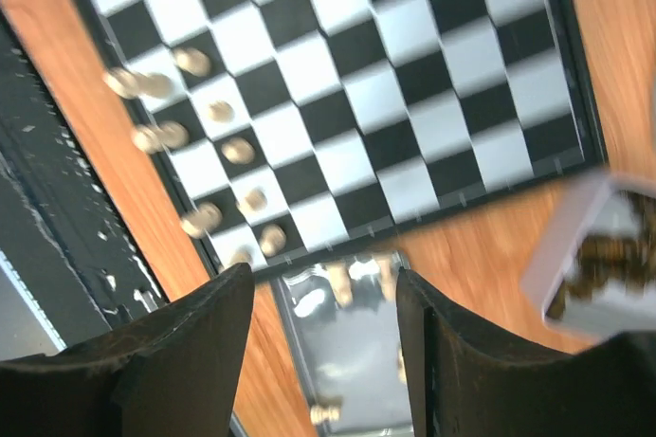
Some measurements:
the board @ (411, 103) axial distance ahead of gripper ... 16.8 centimetres.
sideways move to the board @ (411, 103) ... Right 5.7 centimetres.
